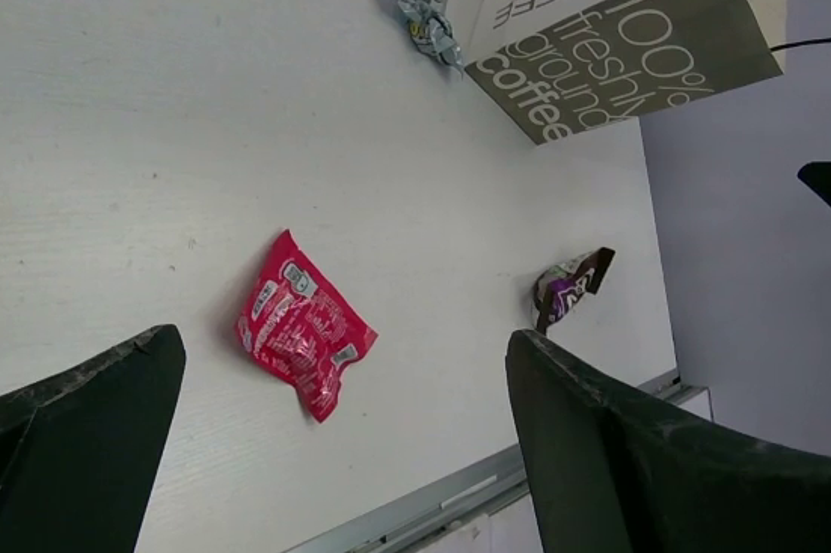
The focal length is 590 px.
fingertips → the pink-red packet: 244mm
